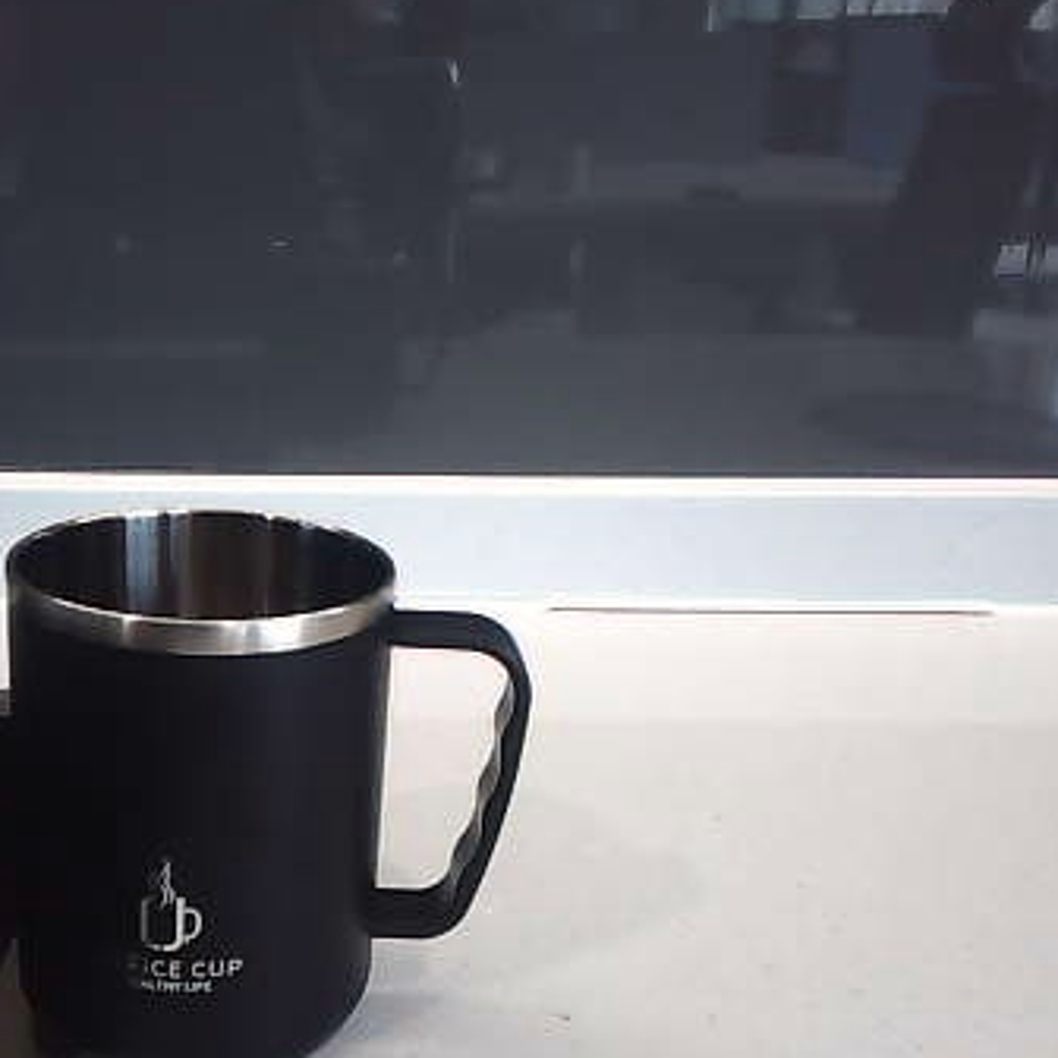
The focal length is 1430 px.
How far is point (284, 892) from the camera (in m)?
0.290
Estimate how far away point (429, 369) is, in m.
0.605
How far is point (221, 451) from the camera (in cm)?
61.5
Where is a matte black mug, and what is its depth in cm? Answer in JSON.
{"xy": [203, 795], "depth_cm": 28.2}
